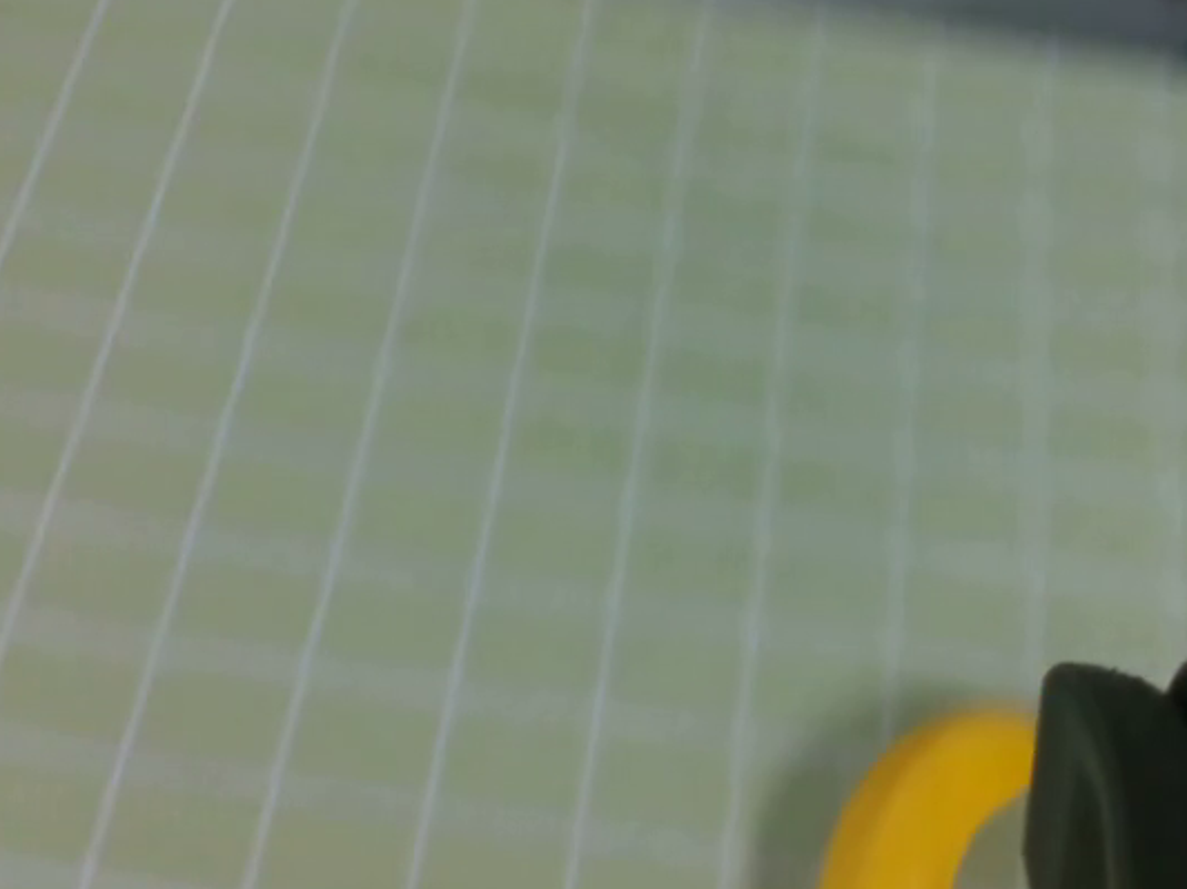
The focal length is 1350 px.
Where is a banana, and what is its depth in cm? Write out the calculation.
Location: (891, 867)
Endpoints: (837, 821), (959, 869)
Span in pixels = √((959 − 837)² + (869 − 821)²) = 131 px
Physical span ≈ 3.8 cm
Depth = focal length × physical span ÷ span in pixels = 1350 × 3.8 ÷ 131 = 39.2 cm
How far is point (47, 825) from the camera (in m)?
0.423
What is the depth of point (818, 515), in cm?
48.1
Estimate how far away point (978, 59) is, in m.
0.580
